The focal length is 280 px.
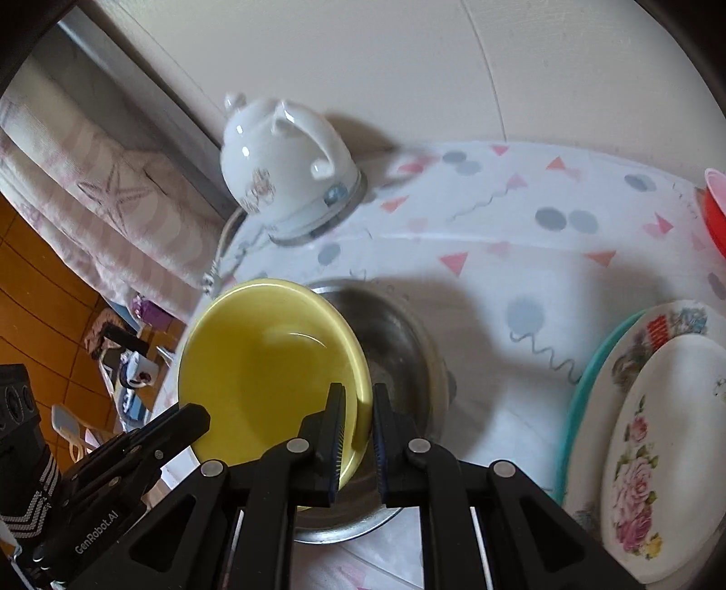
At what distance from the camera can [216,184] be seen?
455 millimetres

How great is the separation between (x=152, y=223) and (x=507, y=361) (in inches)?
20.53

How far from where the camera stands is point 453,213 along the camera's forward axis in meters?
0.245

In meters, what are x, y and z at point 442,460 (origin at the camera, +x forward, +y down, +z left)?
(0.069, 0.041, -0.024)

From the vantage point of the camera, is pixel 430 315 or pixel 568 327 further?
pixel 430 315

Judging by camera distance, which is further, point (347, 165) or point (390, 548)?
point (347, 165)

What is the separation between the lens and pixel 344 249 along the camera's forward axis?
0.943ft

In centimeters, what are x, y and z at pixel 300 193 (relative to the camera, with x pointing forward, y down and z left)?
(27.4, -13.2, 6.0)

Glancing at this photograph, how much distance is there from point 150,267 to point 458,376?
58.0 centimetres

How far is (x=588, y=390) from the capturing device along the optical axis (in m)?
0.117

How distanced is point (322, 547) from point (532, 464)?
157mm

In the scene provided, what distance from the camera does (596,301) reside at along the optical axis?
5.87 inches

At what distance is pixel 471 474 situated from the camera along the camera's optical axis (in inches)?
2.60

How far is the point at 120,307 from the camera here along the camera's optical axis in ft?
3.784

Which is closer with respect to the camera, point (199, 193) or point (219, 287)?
point (219, 287)

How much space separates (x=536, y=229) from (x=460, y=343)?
12.6 centimetres

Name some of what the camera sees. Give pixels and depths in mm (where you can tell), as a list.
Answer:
- white kettle (280,159): 243 mm
- red cup (714,213)
- steel bowl (404,335): 161 mm
- yellow bowl (268,364): 156 mm

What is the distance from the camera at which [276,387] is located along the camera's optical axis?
0.153 meters
